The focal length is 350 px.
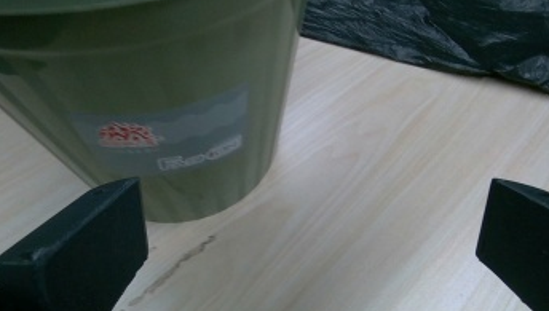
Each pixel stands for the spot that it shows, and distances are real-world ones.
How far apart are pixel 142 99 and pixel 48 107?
3.7 centimetres

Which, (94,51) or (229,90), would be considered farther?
(229,90)

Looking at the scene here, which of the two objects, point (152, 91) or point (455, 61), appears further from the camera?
point (455, 61)

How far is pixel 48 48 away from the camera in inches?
4.42

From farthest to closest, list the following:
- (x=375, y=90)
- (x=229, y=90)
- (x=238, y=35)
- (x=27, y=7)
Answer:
(x=375, y=90) > (x=229, y=90) > (x=238, y=35) > (x=27, y=7)

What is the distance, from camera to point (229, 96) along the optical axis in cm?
16.5

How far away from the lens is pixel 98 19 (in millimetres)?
107

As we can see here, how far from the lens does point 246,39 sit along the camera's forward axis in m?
0.144

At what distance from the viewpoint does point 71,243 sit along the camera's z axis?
6.0 cm

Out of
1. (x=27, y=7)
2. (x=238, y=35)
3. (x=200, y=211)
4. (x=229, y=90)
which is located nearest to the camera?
(x=27, y=7)

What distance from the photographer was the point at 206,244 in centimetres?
25.4

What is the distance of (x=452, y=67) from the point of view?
0.360 m

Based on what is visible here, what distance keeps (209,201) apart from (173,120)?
98mm

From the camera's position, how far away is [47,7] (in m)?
0.100

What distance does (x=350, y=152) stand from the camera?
30.3cm

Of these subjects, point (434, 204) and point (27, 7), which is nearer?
point (27, 7)

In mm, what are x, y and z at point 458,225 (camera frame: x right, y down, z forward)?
(144, 55, 266)

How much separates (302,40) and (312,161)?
0.162m

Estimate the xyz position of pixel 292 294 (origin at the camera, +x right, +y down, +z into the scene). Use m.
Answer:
(0.013, 0.096, 0.235)

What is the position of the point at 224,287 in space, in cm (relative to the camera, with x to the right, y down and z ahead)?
(-3.5, 9.2, 23.7)

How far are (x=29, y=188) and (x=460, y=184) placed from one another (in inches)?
13.86

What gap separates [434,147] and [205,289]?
0.228m

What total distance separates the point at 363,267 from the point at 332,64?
0.214 metres
